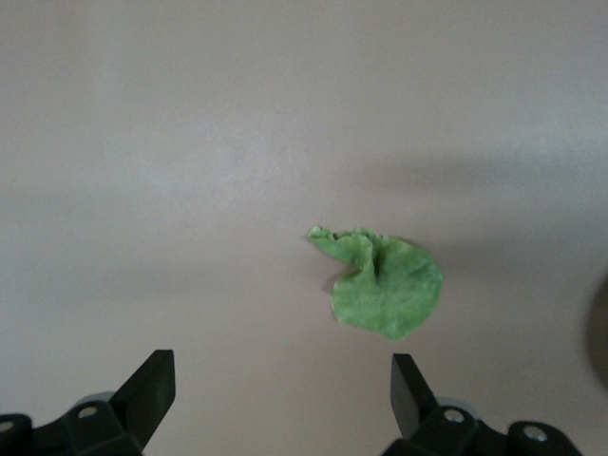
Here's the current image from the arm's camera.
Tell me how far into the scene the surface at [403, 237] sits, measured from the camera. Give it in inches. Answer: 14.6 in
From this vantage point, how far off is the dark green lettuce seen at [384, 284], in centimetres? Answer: 37.2 cm
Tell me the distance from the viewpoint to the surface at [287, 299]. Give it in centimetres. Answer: 39.2 cm
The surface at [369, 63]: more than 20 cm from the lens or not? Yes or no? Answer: yes
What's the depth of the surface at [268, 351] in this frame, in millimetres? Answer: 403 mm
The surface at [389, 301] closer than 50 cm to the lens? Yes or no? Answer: yes
